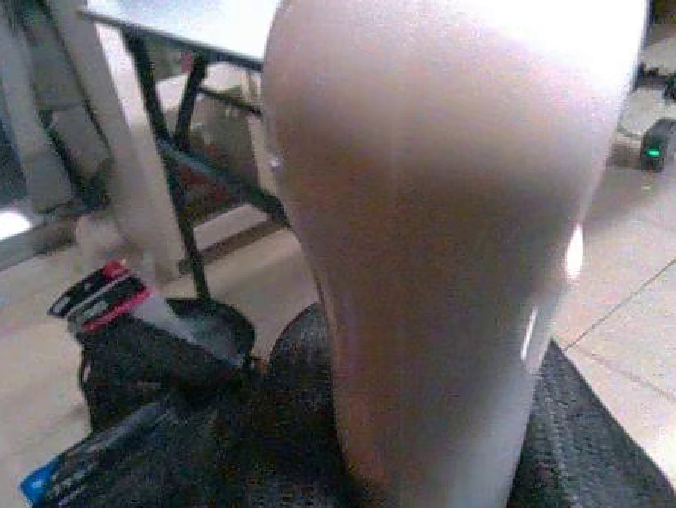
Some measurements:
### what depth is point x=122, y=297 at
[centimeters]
Approximately 91.6 centimeters.

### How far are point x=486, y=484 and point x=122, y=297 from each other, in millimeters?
roughly 919 millimeters

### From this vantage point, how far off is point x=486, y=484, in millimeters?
Its depth is about 59 millimeters.

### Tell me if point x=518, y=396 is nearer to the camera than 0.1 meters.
Yes.

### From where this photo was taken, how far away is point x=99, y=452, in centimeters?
I'd estimate 80.4 centimeters.

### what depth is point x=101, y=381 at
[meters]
Roughly 0.889 meters.

